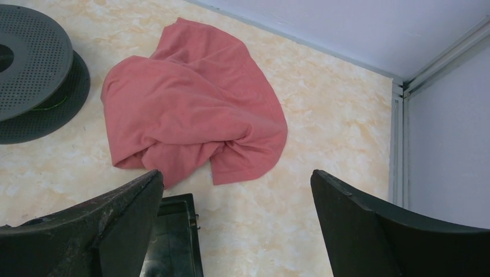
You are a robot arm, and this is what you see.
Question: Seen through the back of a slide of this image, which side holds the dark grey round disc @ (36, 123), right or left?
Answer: right

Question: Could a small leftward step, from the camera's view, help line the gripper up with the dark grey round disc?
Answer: yes

